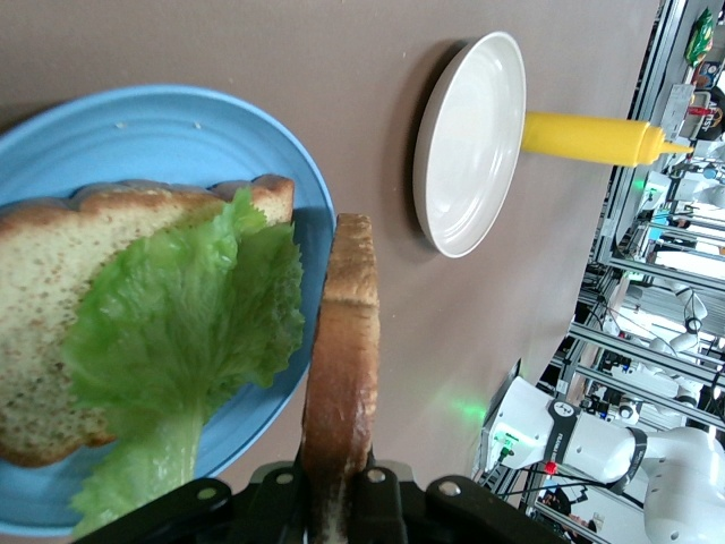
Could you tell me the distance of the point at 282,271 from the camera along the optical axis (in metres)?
0.213

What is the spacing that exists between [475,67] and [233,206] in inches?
11.66

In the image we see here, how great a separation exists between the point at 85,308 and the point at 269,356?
84 millimetres

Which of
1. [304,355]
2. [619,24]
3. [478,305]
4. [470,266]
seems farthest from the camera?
[619,24]

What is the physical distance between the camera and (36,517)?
0.172m

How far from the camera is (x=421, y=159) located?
1.102 ft

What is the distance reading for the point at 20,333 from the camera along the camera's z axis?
0.150 m

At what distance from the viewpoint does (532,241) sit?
0.764 meters

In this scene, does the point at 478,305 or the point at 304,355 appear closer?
the point at 304,355

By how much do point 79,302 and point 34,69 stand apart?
82 mm

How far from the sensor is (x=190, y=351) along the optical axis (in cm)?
17.8

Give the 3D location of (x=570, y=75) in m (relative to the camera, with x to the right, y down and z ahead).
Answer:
(0.305, -0.300, 0.649)

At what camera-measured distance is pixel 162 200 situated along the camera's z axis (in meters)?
0.178

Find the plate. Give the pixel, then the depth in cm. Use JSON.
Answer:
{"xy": [171, 126], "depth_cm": 18.4}

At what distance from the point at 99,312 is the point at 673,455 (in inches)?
43.92

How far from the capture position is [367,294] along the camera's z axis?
0.126 m

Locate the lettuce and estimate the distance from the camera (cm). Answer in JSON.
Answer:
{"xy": [182, 329], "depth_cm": 17.5}

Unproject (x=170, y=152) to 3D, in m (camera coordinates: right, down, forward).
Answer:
(-0.085, -0.054, 0.188)

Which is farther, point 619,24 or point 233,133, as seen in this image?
point 619,24
